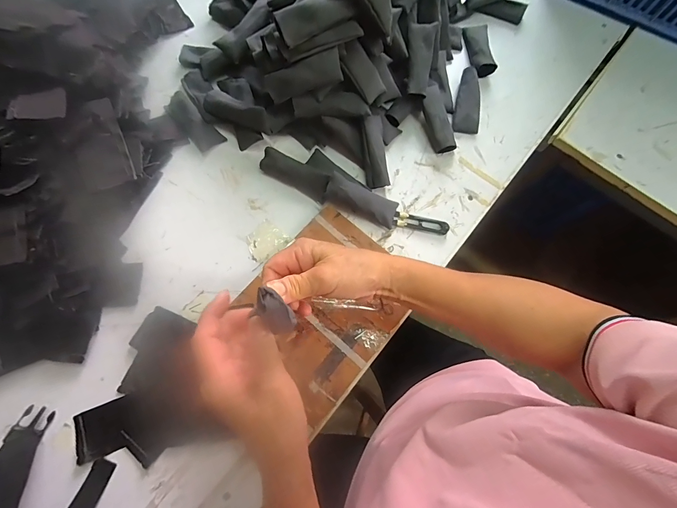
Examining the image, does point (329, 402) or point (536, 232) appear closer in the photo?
point (329, 402)

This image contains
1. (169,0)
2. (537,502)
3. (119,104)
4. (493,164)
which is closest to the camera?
(537,502)

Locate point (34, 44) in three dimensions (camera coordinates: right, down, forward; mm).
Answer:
(-356, -245, 401)

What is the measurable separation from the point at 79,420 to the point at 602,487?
0.498m

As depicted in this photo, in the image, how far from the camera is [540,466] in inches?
9.14

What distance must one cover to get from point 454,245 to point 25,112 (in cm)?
54.8

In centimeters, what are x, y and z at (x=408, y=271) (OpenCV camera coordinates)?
(6.3, 1.5, 30.7)

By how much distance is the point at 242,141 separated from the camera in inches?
20.17

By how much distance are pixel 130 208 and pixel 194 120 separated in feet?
0.511

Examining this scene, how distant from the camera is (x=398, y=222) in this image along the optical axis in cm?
48.9

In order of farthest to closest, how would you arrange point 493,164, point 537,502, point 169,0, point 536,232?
point 536,232 → point 169,0 → point 493,164 → point 537,502

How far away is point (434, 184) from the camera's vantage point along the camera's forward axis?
0.516m

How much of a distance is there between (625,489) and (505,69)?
0.600m

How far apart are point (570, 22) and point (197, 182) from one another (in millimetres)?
708

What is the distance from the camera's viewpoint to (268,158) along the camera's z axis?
19.27 inches

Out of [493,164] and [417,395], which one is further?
[493,164]

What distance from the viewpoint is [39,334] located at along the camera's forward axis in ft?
1.306

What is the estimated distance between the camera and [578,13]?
0.623m

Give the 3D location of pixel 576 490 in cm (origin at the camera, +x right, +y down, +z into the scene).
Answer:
(14.5, 14.4, 20.8)

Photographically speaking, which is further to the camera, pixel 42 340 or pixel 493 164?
pixel 493 164

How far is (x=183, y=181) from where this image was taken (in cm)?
49.7

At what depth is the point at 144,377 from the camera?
0.417 meters

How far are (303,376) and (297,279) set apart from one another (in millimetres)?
177
